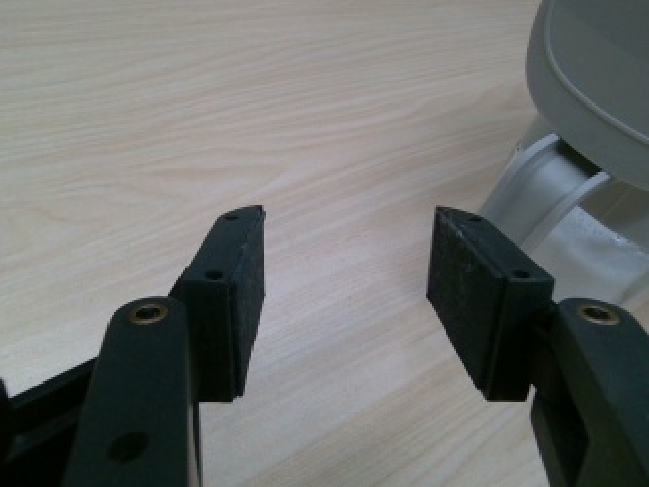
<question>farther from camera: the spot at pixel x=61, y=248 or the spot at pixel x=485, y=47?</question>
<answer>the spot at pixel x=485, y=47</answer>
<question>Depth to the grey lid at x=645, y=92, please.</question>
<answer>114 mm</answer>
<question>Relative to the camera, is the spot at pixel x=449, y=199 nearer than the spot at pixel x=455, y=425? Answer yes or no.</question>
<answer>no</answer>
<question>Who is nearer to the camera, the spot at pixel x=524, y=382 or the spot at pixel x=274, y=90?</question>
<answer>the spot at pixel x=524, y=382</answer>
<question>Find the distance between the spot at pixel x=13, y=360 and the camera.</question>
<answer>154 mm</answer>
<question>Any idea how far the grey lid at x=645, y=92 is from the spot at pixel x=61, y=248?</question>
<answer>213 mm</answer>
